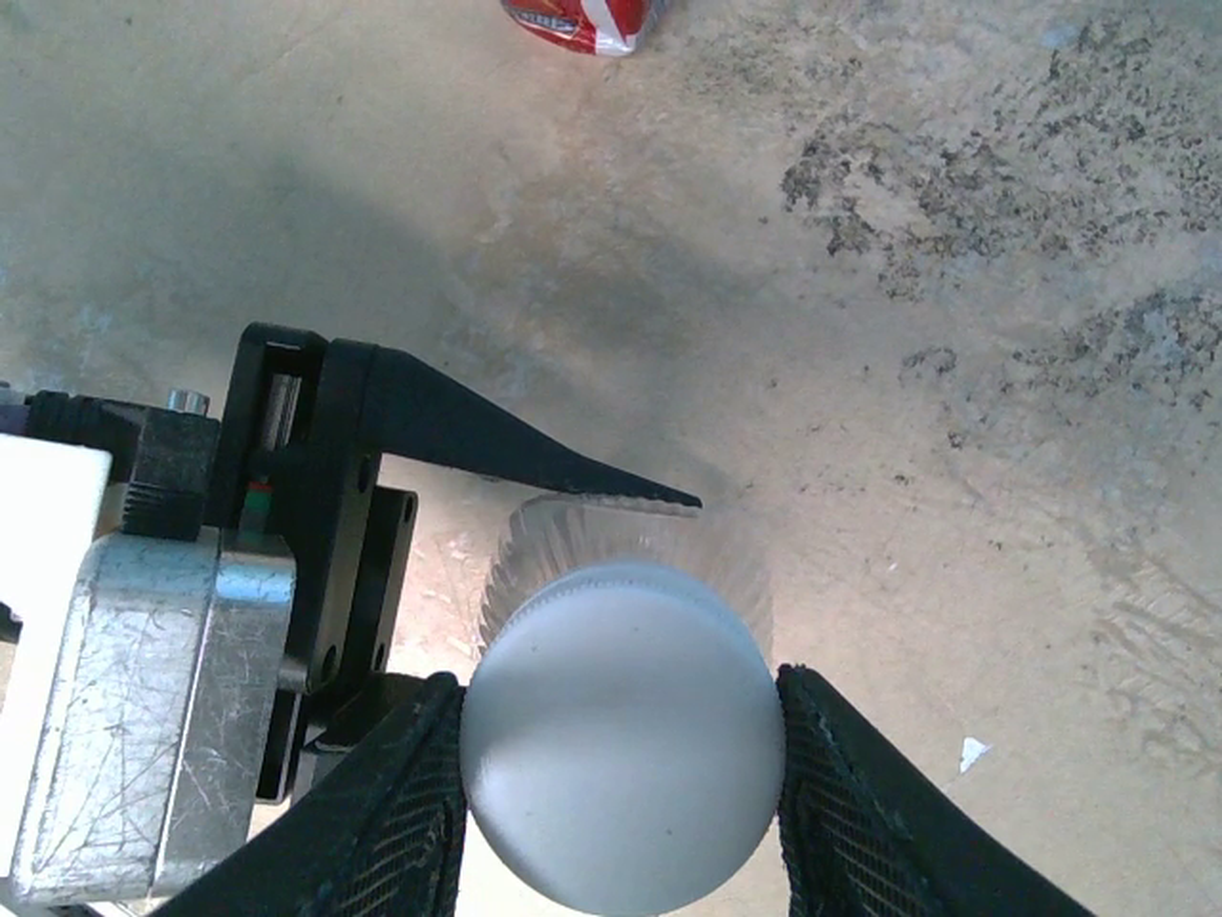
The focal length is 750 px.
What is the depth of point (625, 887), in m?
0.09
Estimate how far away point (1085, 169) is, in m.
0.29
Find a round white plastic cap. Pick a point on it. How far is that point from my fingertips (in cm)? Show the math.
Where the fingertips would meet: at (622, 709), depth ≈ 9.6 cm
Round white plastic cap: at (625, 726), depth ≈ 9.0 cm
Ahead = object depth - fingertip depth = 9.0 - 9.6 = -0.6 cm
Right of the fingertips ≈ 0.0 cm
Down from the fingertips ≈ 0.0 cm
Total distance = sqrt(ahead^2 + right^2 + down^2) = sqrt((-0.6)^2 + 0.0^2 + 0.0^2) = 0.6 cm
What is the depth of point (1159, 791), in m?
0.28
